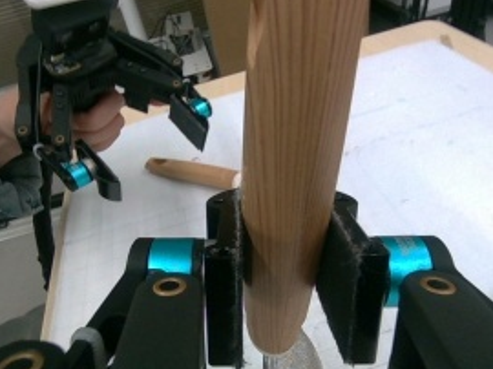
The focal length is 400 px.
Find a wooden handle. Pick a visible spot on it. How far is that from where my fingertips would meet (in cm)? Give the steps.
Where the fingertips would meet: at (269, 230), depth ≈ 11.2 cm
Wooden handle: at (309, 21), depth ≈ 6.3 cm
Forward = object depth − fingertip depth = 6.3 − 11.2 = -4.9 cm
Right of the fingertips ≈ 0.3 cm
Down from the fingertips ≈ -3.6 cm
Distance = √(forward² + right² + down²) = √((-4.9)² + 0.3² + (-3.6)²) = 6.1 cm
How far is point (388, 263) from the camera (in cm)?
7.7
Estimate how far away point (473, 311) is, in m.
0.061
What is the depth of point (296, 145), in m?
0.075
